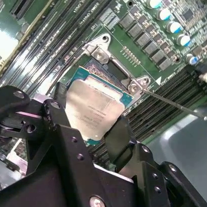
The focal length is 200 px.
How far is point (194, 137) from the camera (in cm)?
19.3
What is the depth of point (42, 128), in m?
0.110
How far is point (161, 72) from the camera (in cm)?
18.7
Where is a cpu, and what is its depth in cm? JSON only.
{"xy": [95, 103], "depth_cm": 14.4}
